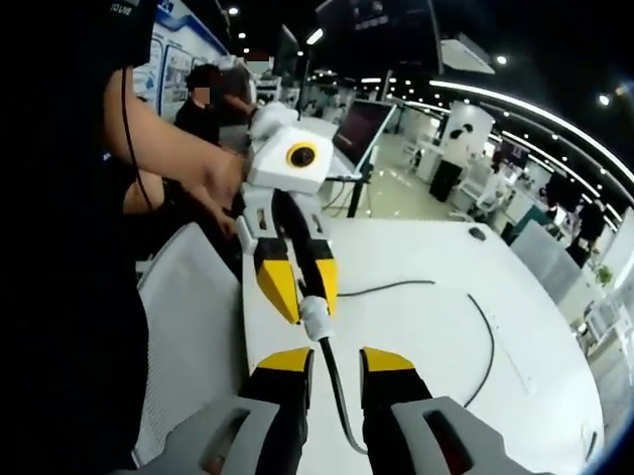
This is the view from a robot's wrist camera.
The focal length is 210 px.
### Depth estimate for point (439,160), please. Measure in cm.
314.8 cm

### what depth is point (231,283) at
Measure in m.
0.401 m

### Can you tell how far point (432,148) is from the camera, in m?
3.319 m

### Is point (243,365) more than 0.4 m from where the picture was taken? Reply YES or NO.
NO

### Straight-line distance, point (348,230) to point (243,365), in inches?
18.2 in

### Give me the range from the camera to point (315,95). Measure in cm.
451.3 cm

